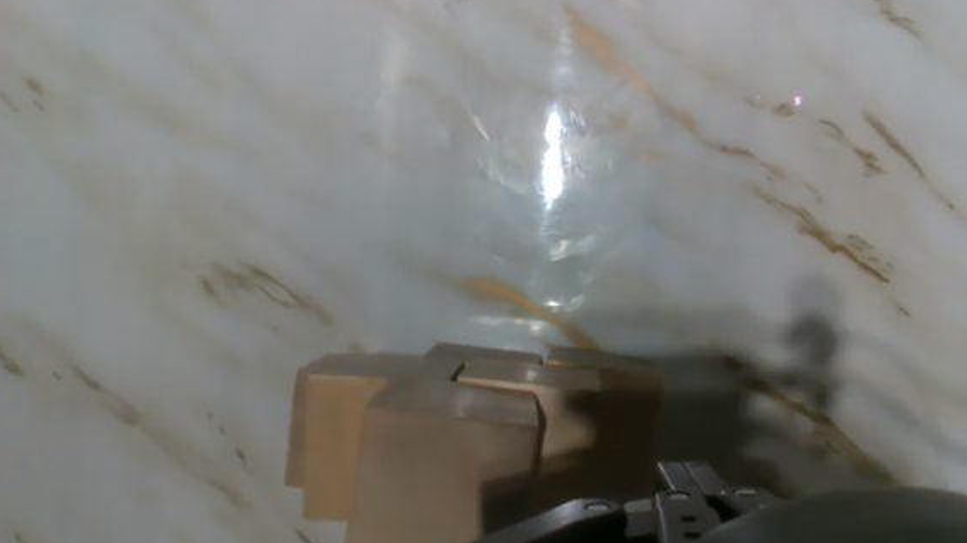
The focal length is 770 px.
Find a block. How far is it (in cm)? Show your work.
Location: (451, 434)
Opposite edges: (357, 471), (526, 496)
Size in pixels = √((526 − 357)² + (496 − 471)²) = 171 px
Real size ≈ 5.8 cm
Distance = focal length × real size / size in pixels = 770 × 5.8 / 171 = 26.1 cm
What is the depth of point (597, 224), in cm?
42.8
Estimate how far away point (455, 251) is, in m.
0.430
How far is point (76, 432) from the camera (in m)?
0.438
